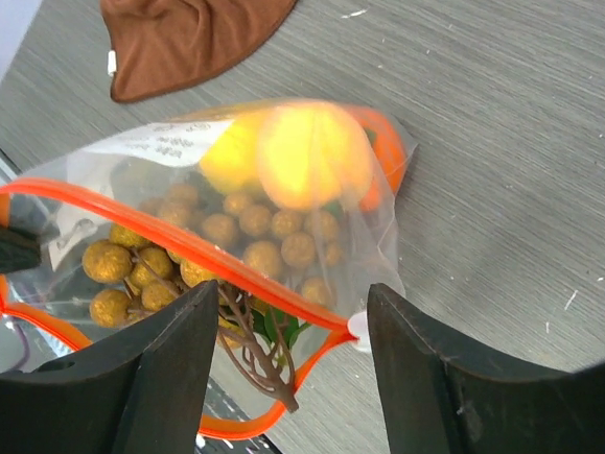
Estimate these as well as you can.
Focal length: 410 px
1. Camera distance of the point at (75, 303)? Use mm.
~212 millimeters
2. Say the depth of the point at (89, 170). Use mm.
~178 millimeters
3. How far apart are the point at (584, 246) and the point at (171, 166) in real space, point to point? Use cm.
~30.1 centimeters
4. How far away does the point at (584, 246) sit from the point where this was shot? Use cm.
~30.8 centimeters
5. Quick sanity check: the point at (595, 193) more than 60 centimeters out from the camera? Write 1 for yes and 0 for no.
0
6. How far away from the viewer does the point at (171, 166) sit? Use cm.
~18.5 centimeters
